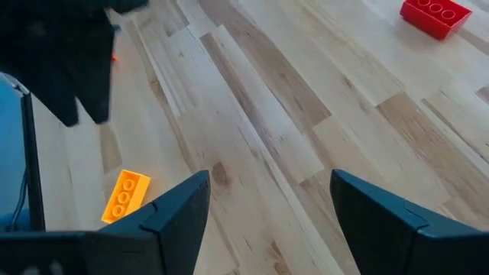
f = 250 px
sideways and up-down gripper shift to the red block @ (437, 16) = Right by 0.209 m / up by 0.089 m.
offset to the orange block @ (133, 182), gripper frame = Left by 0.154 m / down by 0.102 m / forward by 0.171 m.
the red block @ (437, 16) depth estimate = 0.287 m.
